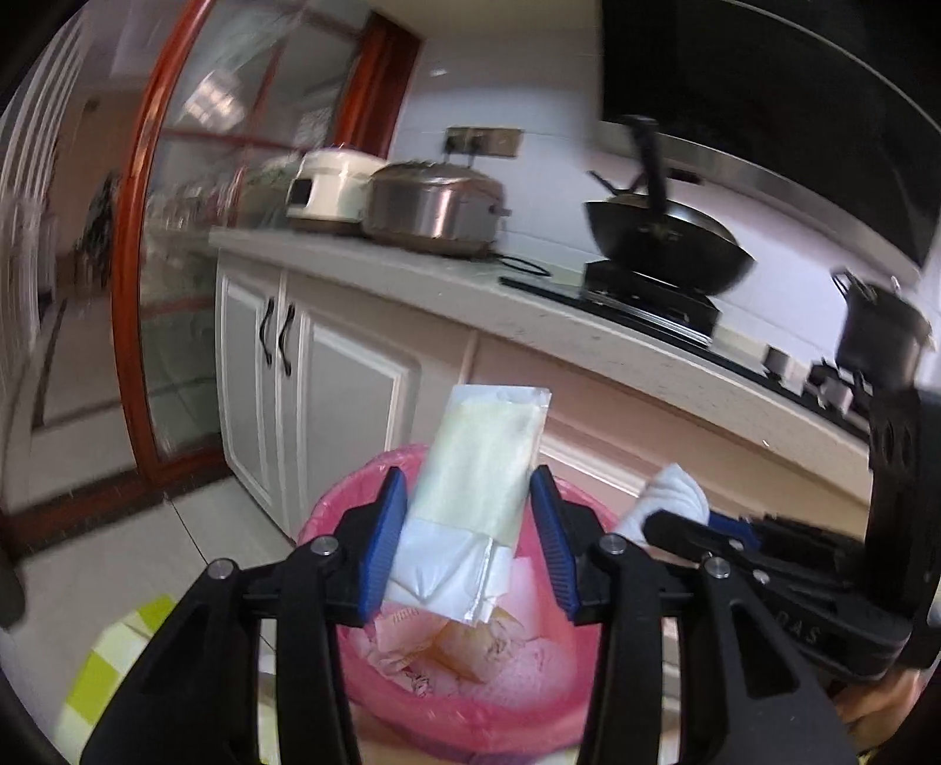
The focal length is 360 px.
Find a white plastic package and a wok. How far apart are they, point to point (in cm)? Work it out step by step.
White plastic package: at (452, 564), depth: about 10.2 cm
Wok: at (658, 237), depth: about 39.2 cm
Gap in the image plane: about 34.9 cm
Depth gap = 39.2 - 10.2 = 29.0 cm
Straight-line distance = sqrt(gap in the image plane^2 + depth gap^2) = sqrt(34.9^2 + 29.0^2) = 45.4 cm
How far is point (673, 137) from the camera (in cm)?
54.1
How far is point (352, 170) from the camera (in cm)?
73.7
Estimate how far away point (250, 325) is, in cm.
63.2
